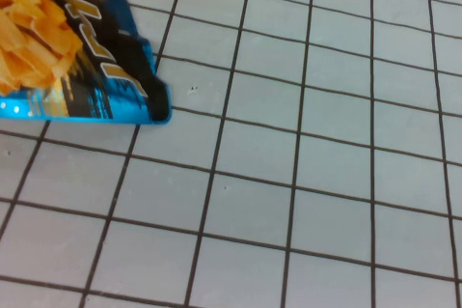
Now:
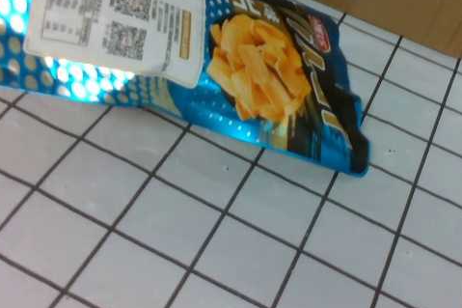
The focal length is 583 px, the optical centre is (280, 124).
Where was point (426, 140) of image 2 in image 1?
[229, 69]
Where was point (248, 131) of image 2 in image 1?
[15, 107]
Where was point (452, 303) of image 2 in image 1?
[277, 224]
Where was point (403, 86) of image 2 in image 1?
[196, 18]
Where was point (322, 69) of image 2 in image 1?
[98, 17]
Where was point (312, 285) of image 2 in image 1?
[129, 250]
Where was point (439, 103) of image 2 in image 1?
[236, 28]
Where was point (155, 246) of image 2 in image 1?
out of view
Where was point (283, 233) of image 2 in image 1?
[87, 205]
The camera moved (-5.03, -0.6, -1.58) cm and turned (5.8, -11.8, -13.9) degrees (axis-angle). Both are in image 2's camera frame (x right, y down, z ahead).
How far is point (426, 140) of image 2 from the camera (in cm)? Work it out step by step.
Same point in image 1: (229, 69)
Lens distortion: small
Without the rotation = (229, 69) rotated by (-5.8, 11.8, 13.9) degrees = (356, 132)
Disparity in x = 356 - 426 = -70 px
Pixels from centre = 356 - 280 = 76 px
Depth = (focal length × move right - pixels from centre × move ahead) / disparity = (583 × (-5.03) - 76 × (-1.58)) / (-70) = (-2932.49 - (-120.08)) / (-70) = -2812.41 / (-70) = 40.2 cm
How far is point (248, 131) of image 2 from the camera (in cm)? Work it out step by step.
Same point in image 1: (15, 107)
Lens distortion: small
Without the rotation = (15, 107) rotated by (-5.8, 11.8, 13.9) degrees = (153, 120)
Disparity in x = 153 - 248 = -95 px
Pixels from centre = 153 - 280 = -127 px
Depth = (focal length × move right - pixels from centre × move ahead) / disparity = (583 × (-5.03) - (-127) × (-1.58)) / (-95) = (-2932.49 - 200.66) / (-95) = -3133.15 / (-95) = 33.0 cm
